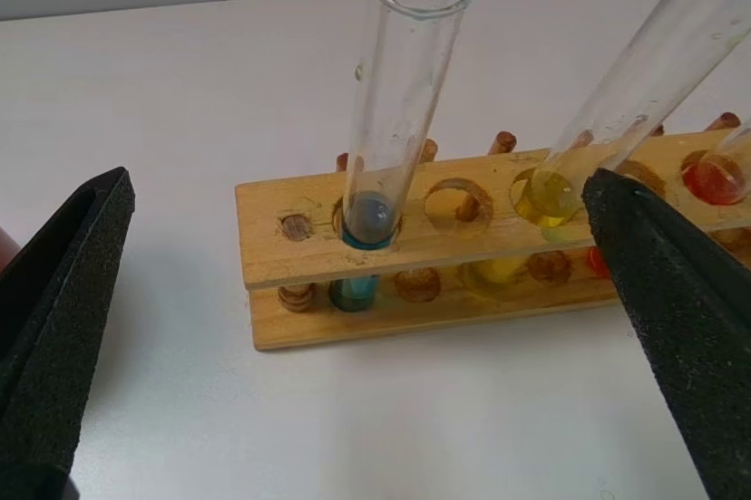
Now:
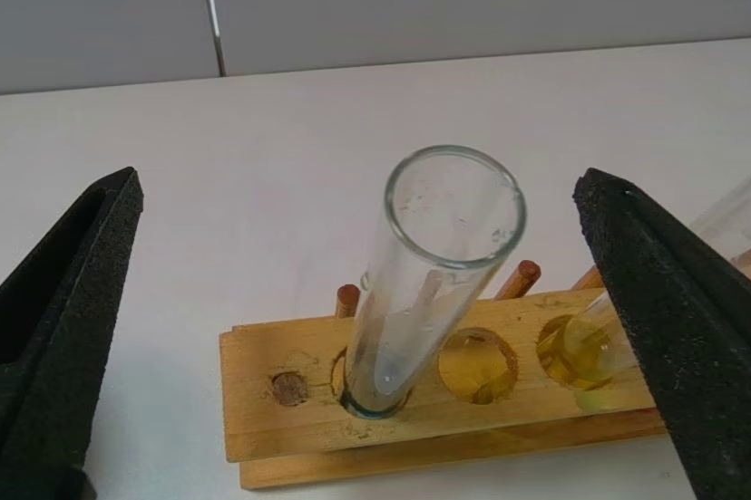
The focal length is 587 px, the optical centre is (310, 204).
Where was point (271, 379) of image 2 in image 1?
[280, 220]
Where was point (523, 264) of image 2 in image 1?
[502, 134]
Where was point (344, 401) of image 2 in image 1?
[343, 237]
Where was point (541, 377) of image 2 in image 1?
[512, 216]
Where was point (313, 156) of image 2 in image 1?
[312, 69]
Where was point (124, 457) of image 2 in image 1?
[149, 327]
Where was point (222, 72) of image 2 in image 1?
out of view
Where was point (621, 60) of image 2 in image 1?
out of view
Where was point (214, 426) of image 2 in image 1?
[228, 300]
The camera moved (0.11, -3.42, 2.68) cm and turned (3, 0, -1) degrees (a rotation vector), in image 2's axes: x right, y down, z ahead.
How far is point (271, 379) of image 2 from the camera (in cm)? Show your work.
Same point in image 1: (280, 220)
Lens distortion: small
Without the rotation = (280, 220) rotated by (-3, 0, 1) degrees = (279, 250)
Parallax in y = 250 - 379 = -129 px
Pixels from centre = 250 - 204 = 46 px
Depth = (focal length * move down - pixels from centre * move ahead) / parallax = (587 * (-3.42) - 46 * 2.68) / (-129) = (-2007.54 - 123.28) / (-129) = -2130.82 / (-129) = 16.5 cm
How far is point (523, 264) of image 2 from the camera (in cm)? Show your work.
Same point in image 1: (502, 134)
Lens distortion: small
Without the rotation = (502, 134) rotated by (-3, 0, 1) degrees = (502, 168)
Parallax in y = 168 - 264 = -96 px
Pixels from centre = 168 - 204 = -36 px
Depth = (focal length * move down - pixels from centre * move ahead) / parallax = (587 * (-3.42) - (-36) * 2.68) / (-96) = (-2007.54 - (-96.48)) / (-96) = -1911.06 / (-96) = 19.9 cm
